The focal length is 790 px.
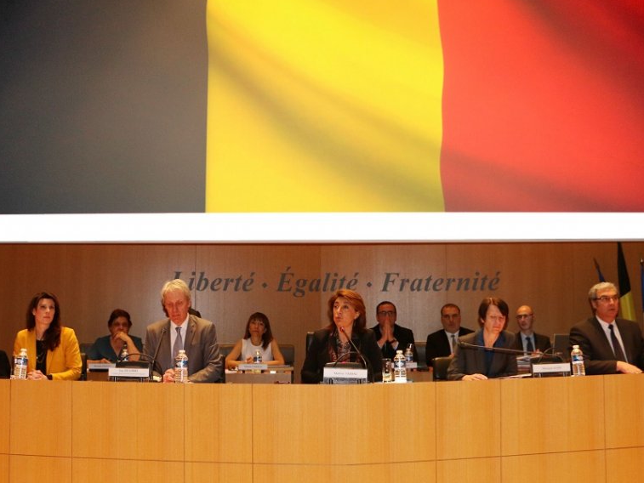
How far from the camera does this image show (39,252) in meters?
7.17

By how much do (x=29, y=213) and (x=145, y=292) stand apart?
4.53ft

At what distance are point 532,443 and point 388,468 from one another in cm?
67

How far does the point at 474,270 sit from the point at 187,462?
4.36 metres

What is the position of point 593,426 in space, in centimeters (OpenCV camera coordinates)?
(119, 81, 350)

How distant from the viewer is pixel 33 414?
3.40 meters

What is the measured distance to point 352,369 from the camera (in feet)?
11.0

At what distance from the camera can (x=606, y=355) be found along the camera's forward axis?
4233 mm

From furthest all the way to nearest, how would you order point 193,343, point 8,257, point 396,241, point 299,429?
point 8,257, point 396,241, point 193,343, point 299,429

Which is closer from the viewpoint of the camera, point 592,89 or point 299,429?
point 299,429

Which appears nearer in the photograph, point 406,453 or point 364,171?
point 406,453

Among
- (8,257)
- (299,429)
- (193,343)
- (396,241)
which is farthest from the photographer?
(8,257)

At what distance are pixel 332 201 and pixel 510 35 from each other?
1.94 metres

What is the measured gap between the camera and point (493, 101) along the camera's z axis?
6201 mm

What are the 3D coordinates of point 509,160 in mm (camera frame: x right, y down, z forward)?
(1446, -628, 6144)

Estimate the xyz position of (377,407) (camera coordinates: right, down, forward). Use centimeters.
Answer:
(22, 67, 321)

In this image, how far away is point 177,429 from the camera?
3.28 m

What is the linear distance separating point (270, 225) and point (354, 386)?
118 inches

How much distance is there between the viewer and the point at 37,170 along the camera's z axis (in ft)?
20.1

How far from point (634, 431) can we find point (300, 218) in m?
3.14

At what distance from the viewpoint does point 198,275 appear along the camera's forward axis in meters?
7.06

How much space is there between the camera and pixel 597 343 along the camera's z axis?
4259 millimetres

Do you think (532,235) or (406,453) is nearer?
(406,453)
